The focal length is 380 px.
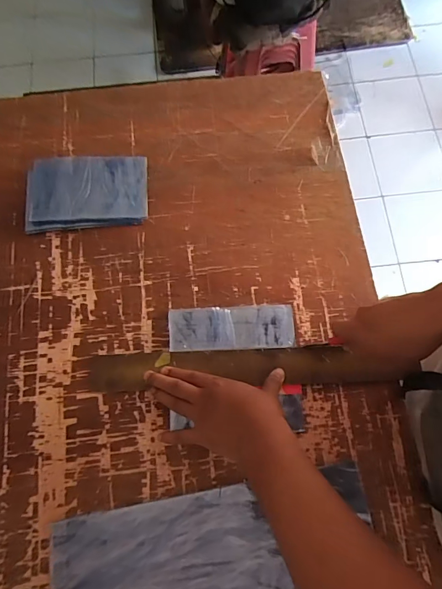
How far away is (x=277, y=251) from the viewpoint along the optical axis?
556 millimetres

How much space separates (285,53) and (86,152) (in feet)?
3.11

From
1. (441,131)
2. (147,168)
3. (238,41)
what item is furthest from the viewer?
(441,131)

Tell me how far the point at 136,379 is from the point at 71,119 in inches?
17.46

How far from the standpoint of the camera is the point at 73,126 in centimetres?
61.8

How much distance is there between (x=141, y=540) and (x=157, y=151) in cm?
54.5

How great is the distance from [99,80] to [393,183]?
1583 mm

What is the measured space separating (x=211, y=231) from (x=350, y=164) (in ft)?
4.40

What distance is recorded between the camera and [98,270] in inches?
21.48

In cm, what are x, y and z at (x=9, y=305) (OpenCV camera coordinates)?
(-29.6, 1.6, 52.9)

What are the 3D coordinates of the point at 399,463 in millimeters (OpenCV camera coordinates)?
(227, 215, 479)

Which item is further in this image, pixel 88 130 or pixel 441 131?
pixel 441 131

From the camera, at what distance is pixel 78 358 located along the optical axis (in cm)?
50.9

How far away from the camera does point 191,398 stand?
449 mm

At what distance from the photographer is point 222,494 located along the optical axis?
1.507 feet

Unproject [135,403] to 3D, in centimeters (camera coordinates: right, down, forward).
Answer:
(-11.2, 14.3, 49.3)

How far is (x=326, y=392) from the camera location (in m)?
0.50

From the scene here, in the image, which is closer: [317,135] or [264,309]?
[264,309]

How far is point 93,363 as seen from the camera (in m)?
0.51

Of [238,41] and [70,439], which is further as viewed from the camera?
[238,41]

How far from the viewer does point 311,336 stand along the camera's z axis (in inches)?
20.60

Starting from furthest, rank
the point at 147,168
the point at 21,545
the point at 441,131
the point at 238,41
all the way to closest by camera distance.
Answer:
the point at 441,131 > the point at 238,41 > the point at 147,168 > the point at 21,545

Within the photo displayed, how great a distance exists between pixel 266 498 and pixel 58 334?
1.161 feet
